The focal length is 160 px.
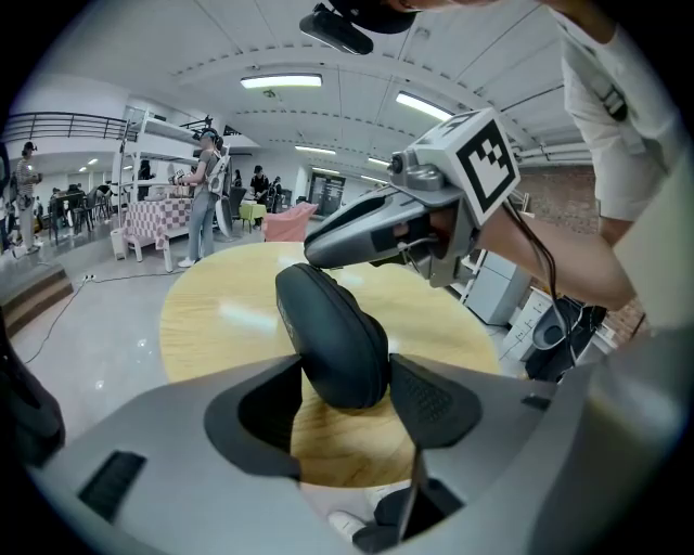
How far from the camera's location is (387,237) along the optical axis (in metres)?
0.127

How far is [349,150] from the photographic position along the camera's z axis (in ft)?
14.143

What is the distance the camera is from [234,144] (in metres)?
3.960

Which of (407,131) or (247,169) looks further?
(247,169)

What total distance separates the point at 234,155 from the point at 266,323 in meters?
6.999

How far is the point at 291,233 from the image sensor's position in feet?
7.045

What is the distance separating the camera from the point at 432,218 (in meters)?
0.125

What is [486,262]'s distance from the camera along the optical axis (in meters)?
1.881

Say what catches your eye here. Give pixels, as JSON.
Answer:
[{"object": "case", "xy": [331, 337]}]

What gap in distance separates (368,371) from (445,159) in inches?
5.96

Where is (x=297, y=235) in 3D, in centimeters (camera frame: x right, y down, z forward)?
(-68.7, -58.4, 223.9)

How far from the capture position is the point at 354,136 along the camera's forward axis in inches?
133.75

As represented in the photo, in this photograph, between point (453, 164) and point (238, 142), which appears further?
point (238, 142)

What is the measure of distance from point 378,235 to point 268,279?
0.234 metres

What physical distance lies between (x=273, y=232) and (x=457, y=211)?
2.270 m

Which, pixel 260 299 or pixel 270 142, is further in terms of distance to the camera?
pixel 270 142

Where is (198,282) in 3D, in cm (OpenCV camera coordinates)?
(-23.6, 0.9, 21.0)

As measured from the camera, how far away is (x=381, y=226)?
0.123 meters
